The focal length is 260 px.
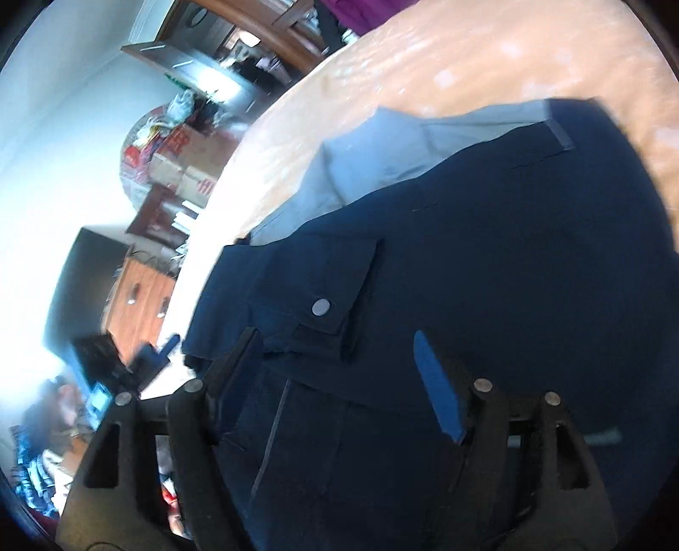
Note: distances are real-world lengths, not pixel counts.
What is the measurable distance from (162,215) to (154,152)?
17.66 inches

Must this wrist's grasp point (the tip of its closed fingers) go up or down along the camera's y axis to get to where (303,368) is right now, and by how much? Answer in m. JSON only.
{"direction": "down", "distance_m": 0.035}

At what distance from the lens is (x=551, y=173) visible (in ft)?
0.382

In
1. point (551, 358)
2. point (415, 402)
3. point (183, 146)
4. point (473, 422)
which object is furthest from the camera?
point (183, 146)

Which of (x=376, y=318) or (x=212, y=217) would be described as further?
(x=212, y=217)

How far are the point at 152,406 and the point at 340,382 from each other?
125 mm

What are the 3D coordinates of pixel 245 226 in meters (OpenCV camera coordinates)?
(-0.175, -0.096, 0.478)

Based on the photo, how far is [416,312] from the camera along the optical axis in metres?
0.154

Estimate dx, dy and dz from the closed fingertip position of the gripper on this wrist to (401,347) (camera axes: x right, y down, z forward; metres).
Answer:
(0.038, 0.007, 0.021)

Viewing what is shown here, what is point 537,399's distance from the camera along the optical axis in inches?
2.39

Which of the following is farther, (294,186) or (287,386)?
(294,186)

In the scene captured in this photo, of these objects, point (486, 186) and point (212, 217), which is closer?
point (486, 186)

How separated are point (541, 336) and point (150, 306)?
1.466 metres

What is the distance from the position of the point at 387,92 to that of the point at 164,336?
79.1 centimetres

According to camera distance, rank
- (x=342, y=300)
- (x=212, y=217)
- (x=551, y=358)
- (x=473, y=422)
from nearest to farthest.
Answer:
1. (x=473, y=422)
2. (x=551, y=358)
3. (x=342, y=300)
4. (x=212, y=217)

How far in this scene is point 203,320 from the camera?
32.2 centimetres

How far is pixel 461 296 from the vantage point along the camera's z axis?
0.451 feet

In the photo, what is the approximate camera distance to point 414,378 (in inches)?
5.40

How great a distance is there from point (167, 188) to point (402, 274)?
185.2 cm

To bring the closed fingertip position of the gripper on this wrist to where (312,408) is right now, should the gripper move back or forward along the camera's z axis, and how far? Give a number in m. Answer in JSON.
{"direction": "forward", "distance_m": 0.046}

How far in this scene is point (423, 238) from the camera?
0.173m

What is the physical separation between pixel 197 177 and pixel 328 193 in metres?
1.495

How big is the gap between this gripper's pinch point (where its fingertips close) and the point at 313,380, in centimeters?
6.9

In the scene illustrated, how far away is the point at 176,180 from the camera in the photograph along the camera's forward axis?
139.8 centimetres

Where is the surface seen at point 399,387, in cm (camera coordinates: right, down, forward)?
(3.7, 6.5, 14.1)

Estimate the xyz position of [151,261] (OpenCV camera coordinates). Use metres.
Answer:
(-1.138, -0.090, 1.323)

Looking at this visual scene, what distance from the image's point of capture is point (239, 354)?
90 millimetres
